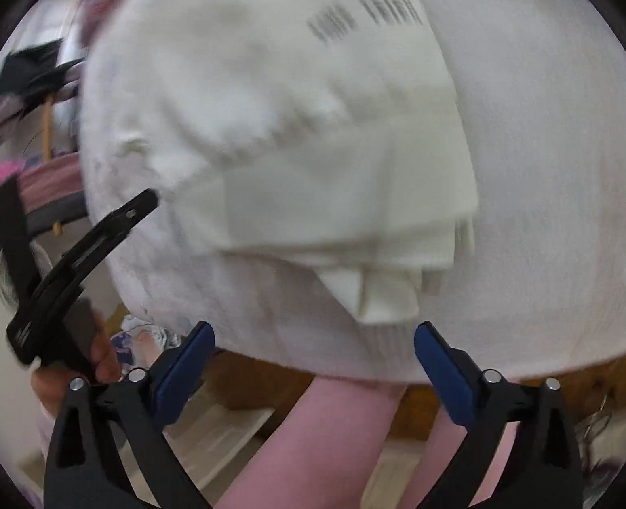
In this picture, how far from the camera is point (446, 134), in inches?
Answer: 3in
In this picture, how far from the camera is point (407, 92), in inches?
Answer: 3in
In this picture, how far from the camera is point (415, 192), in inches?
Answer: 4in
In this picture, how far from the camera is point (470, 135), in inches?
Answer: 3in
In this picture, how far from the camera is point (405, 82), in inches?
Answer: 3in
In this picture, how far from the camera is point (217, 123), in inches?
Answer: 5in
